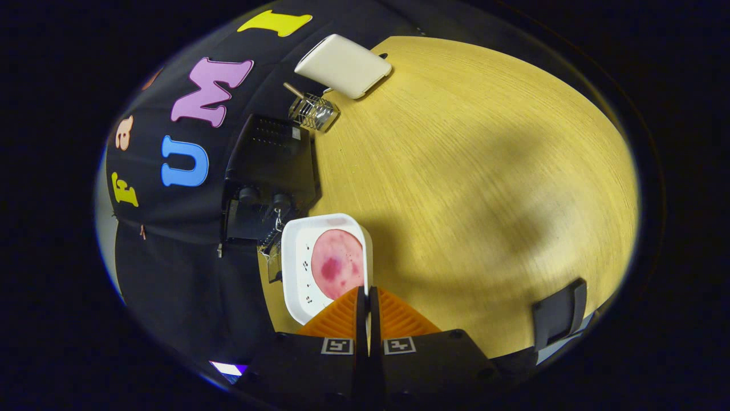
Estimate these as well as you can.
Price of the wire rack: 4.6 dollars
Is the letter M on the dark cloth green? No, the letter M is purple-pink.
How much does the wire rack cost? The wire rack costs 4.6 dollars.
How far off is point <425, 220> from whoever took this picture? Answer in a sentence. The camera depth at point <425, 220> is 209 millimetres.
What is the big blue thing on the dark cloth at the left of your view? A letter U
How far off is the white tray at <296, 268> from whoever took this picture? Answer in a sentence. The white tray at <296, 268> is at a depth of 226 millimetres.
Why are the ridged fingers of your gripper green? They're orange, not green.
